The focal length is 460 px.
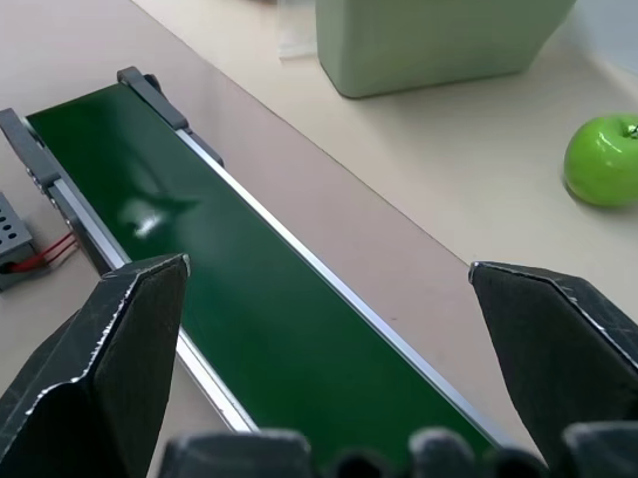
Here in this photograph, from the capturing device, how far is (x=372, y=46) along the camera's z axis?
368 millimetres

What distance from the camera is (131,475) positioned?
6.5 centimetres

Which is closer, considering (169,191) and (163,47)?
(169,191)

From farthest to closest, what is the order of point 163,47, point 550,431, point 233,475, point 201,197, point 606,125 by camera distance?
point 163,47, point 606,125, point 201,197, point 550,431, point 233,475

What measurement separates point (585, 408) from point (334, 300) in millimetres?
155

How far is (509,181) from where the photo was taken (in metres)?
0.36

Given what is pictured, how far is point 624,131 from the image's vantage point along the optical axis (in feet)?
1.06

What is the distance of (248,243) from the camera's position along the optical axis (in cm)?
24.0

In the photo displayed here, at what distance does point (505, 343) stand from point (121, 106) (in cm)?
29.8

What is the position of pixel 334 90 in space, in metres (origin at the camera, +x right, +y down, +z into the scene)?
(0.013, -0.133, 0.418)

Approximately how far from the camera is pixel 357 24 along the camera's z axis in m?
0.35

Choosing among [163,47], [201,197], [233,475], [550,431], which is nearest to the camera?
[233,475]

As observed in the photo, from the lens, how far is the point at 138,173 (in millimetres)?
269

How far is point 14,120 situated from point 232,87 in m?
0.18

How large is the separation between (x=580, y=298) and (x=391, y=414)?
130 mm

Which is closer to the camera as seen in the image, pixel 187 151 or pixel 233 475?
pixel 233 475

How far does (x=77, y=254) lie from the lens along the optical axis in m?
0.29

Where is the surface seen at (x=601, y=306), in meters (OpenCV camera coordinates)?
(0.042, 0.010, 0.071)

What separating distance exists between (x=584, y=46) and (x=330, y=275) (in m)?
0.43

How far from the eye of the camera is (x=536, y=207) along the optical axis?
0.35 m

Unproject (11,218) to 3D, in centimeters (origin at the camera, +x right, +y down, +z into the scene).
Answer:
(-18.6, -1.2, 27.0)

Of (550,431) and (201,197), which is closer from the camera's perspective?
(550,431)
